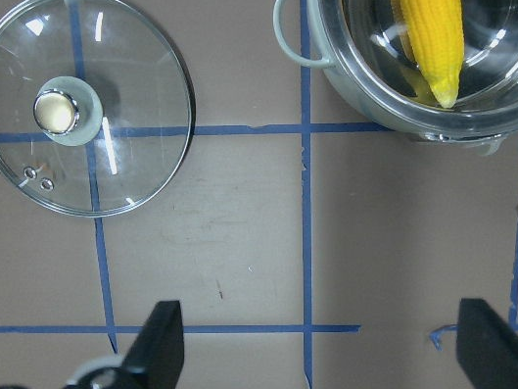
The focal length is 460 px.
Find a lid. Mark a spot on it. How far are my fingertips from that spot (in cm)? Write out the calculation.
Where the fingertips would meet: at (319, 311), depth ≈ 15.9 cm
Lid: at (85, 106), depth ≈ 45.1 cm
Forward = object depth - fingertip depth = 45.1 - 15.9 = 29.2 cm
Right of the fingertips ≈ -20.9 cm
Down from the fingertips ≈ -13.1 cm
Distance = √(forward² + right² + down²) = √(29.2² + (-20.9)² + (-13.1)²) = 38.2 cm
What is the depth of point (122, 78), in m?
0.49
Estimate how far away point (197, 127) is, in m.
0.49
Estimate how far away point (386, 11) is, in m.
0.43
